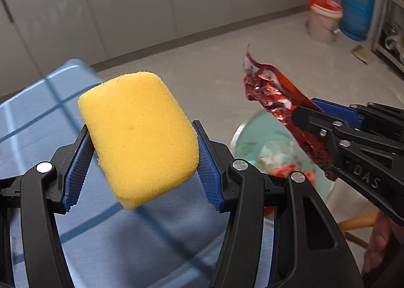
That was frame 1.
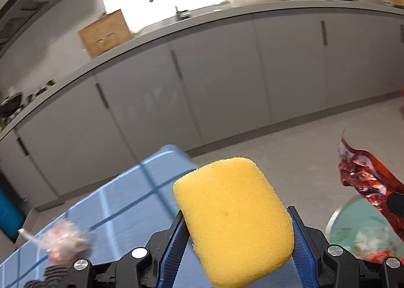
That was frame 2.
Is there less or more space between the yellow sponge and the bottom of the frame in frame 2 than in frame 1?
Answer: less
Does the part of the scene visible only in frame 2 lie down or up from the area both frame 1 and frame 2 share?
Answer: up
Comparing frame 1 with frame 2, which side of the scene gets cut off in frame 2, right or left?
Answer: right
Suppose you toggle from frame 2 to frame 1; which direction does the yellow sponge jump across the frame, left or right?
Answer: left
